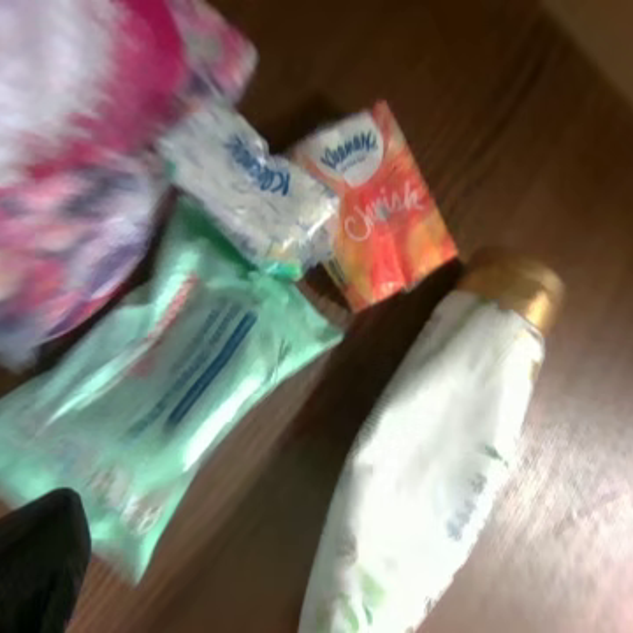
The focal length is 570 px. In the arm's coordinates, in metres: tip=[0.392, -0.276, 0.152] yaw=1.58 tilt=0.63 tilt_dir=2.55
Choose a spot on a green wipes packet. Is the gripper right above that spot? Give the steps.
Green wipes packet: at (109, 429)
Where the gripper would land: (226, 424)
Gap right in the image ≈ -0.043 m
Gap up in the image ≈ 0.005 m
Image right, in the arm's axes = (cos(yaw), sin(yaw)) = (cos(1.58), sin(1.58)) = (-0.009, 1.000)
Image up, in the arm's axes = (-sin(yaw), cos(yaw)) = (-1.000, -0.009)
Move = gap right × image right + gap up × image up = -0.043 × (-0.009, 1.000) + 0.005 × (-1.000, -0.009) = (-0.005, -0.043) m
Target = tip + move = (0.392, -0.276) + (-0.005, -0.043) = (0.387, -0.319) m
Distance to move = √((-0.005)² + (-0.043)²) = 0.043 m
Lined up (within 0.02 m)? 0.043 ≥ 0.02, so no
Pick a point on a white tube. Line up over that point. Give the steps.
White tube: at (426, 473)
Where the gripper would land: (226, 424)
Gap right in the image ≈ 0.076 m
Gap up in the image ≈ -0.019 m
Image right, in the arm's axes = (cos(yaw), sin(yaw)) = (cos(1.58), sin(1.58)) = (-0.009, 1.000)
Image up, in the arm's axes = (-sin(yaw), cos(yaw)) = (-1.000, -0.009)
Move = gap right × image right + gap up × image up = 0.076 × (-0.009, 1.000) + (-0.019) × (-1.000, -0.009) = (0.018, 0.076) m
Target = tip + move = (0.392, -0.276) + (0.018, 0.076) = (0.410, -0.200) m
Distance to move = √(0.018² + 0.076²) = 0.078 m
Already lined up (within 0.02 m)? 0.078 ≥ 0.02, so no
